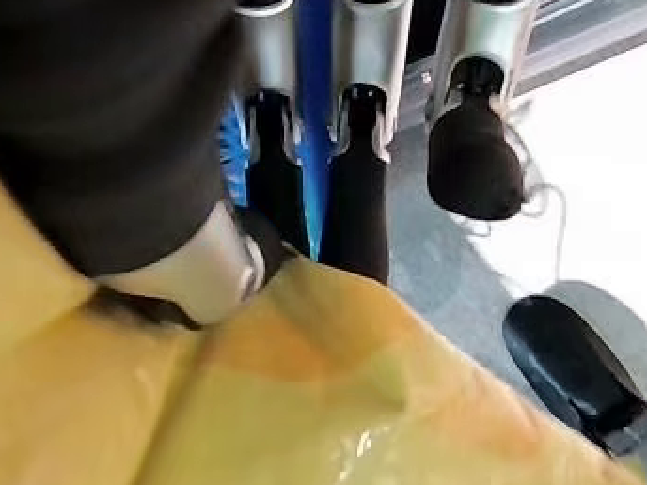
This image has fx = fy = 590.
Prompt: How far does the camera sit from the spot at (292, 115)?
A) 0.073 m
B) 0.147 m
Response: B)

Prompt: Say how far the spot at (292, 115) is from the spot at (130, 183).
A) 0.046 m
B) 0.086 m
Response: B)

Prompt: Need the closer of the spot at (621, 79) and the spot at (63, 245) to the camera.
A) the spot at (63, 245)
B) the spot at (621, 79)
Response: A)

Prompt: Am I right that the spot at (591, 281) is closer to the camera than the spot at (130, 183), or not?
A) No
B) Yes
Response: A)

